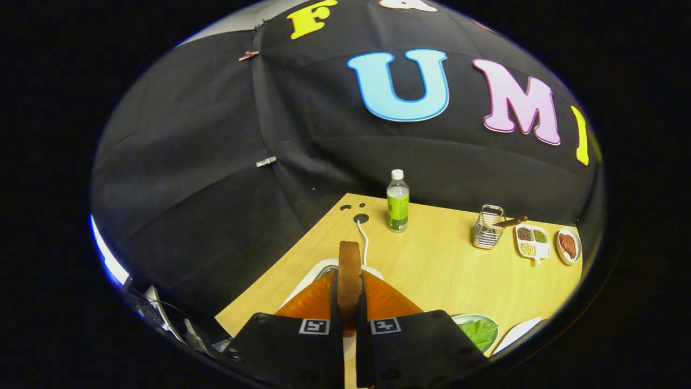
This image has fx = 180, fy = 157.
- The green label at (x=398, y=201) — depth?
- 0.477 m.
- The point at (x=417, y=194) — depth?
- 0.673 m.
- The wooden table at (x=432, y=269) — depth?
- 0.392 m.
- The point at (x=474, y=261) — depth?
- 0.373 m.
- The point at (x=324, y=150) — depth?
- 0.740 m.
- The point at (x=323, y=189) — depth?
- 0.886 m.
